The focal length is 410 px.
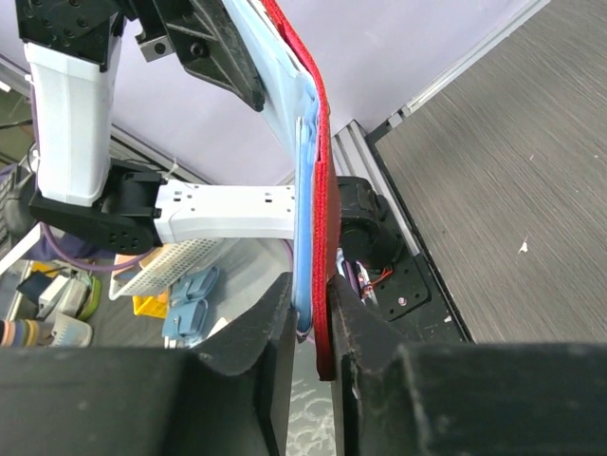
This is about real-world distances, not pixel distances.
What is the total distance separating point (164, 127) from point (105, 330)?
116.85 inches

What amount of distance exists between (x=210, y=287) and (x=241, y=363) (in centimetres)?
79.3

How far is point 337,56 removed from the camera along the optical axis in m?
0.693

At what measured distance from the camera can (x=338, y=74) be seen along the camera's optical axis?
2.351 feet

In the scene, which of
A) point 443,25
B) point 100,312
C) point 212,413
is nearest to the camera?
point 212,413

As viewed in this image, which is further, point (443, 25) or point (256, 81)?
point (443, 25)

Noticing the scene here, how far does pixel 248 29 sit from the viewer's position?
16.9 centimetres

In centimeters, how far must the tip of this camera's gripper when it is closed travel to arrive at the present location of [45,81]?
29.6

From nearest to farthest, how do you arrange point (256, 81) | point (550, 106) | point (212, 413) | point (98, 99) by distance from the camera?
point (212, 413)
point (256, 81)
point (98, 99)
point (550, 106)

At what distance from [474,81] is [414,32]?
0.143m

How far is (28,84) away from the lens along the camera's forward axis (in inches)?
24.00

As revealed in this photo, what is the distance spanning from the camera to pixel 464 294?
47.8cm

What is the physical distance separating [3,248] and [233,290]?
1.228ft

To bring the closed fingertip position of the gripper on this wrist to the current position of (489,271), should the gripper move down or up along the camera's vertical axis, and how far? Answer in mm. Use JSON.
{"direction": "down", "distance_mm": 31}

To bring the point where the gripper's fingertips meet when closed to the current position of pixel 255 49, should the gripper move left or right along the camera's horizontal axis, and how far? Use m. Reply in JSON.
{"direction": "left", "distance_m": 0.022}

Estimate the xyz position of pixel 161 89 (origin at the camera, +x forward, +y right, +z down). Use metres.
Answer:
(0.675, -0.230, -0.224)

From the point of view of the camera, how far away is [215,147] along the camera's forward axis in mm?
773

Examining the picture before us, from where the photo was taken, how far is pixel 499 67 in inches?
23.50

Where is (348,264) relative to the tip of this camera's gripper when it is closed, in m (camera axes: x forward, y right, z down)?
(0.459, 0.065, 0.034)

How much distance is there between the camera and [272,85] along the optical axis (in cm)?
16.8

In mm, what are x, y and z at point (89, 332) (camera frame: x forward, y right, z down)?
(3352, -1730, 843)

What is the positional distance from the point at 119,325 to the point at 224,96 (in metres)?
2.828

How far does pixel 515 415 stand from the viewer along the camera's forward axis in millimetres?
30

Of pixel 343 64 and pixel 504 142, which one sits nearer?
pixel 504 142

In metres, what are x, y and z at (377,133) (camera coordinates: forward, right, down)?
(0.749, 0.137, -0.173)

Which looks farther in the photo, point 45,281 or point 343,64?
point 45,281

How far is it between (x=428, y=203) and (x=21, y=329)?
3.406 metres
